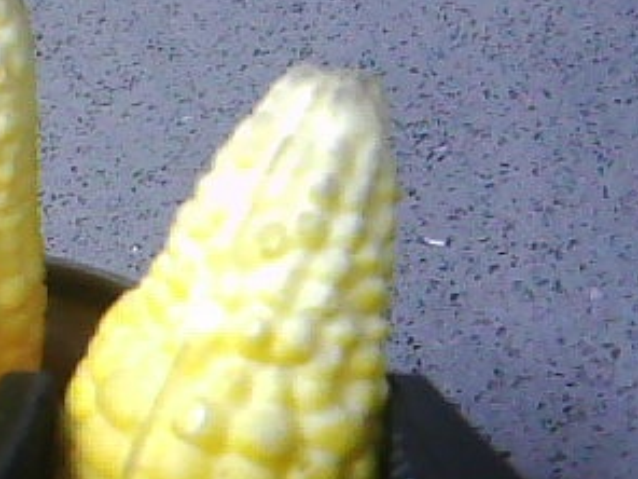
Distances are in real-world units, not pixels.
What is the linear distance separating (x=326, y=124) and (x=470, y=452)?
0.118 ft

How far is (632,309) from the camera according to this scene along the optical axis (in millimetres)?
294

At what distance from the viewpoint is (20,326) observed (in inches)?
5.22

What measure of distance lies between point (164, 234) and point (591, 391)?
133 mm

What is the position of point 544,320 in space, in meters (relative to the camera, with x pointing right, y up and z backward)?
(0.060, -0.021, -0.296)

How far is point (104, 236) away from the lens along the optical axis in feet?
1.10

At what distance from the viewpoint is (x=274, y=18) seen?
1.235 feet

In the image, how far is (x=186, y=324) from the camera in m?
0.11

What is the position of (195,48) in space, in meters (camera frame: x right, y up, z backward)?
(-0.043, 0.068, -0.375)

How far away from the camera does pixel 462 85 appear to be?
13.59 inches

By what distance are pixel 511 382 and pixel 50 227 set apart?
0.503 feet

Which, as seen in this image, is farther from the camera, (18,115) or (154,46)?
(154,46)

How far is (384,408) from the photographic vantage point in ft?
0.37

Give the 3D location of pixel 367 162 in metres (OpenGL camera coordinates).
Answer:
(0.005, 0.008, -0.114)

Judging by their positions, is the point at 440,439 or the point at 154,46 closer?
the point at 440,439

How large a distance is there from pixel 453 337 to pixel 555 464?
42 mm

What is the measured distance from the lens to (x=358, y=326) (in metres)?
0.11

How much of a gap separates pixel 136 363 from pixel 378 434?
0.03 m

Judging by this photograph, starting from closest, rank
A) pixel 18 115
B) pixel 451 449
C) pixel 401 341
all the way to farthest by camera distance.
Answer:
pixel 451 449, pixel 18 115, pixel 401 341

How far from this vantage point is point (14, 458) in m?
0.10

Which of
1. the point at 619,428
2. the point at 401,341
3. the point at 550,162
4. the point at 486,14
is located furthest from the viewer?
the point at 486,14

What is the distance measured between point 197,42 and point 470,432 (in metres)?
0.29

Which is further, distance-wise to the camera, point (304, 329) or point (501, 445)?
point (501, 445)
